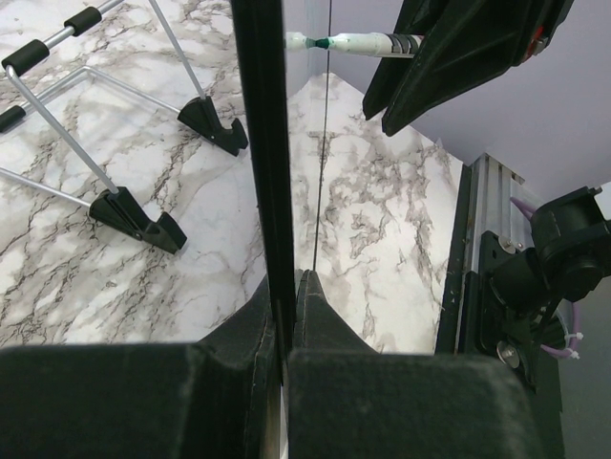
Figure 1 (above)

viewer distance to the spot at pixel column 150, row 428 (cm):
2.9
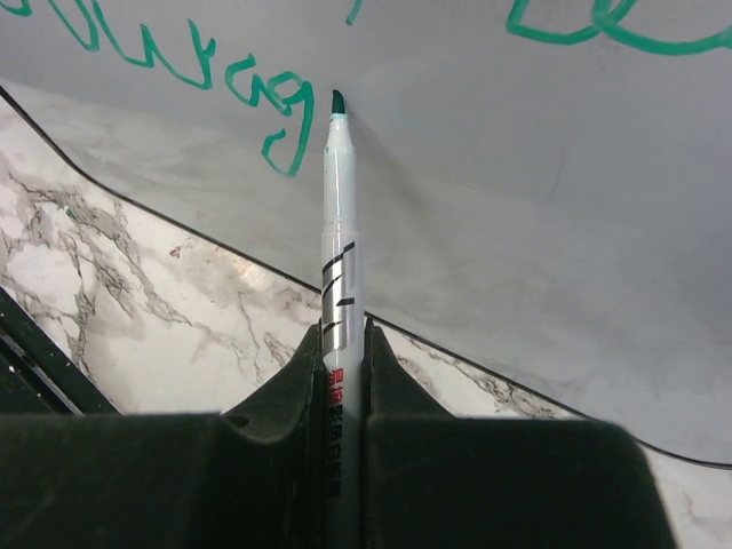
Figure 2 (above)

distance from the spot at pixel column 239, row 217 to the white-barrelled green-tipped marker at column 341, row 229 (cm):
19.7
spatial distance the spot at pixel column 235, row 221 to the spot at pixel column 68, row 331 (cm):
14.2
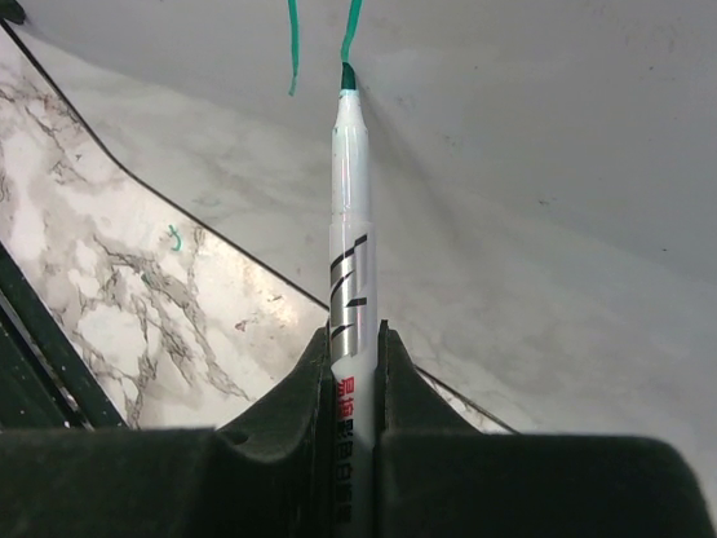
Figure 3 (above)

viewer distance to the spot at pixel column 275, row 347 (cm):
33.6
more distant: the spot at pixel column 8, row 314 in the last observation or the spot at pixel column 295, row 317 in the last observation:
spot at pixel column 8, row 314 in the last observation
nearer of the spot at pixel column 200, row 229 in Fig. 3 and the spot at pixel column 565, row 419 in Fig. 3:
spot at pixel column 565, row 419 in Fig. 3
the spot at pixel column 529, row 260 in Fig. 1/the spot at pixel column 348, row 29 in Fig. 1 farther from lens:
spot at pixel column 348, row 29 in Fig. 1
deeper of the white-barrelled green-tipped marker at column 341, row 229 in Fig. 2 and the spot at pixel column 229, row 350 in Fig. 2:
spot at pixel column 229, row 350 in Fig. 2
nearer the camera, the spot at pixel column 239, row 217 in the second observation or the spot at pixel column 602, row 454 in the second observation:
spot at pixel column 602, row 454 in the second observation
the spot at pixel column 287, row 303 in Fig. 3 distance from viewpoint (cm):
33.6
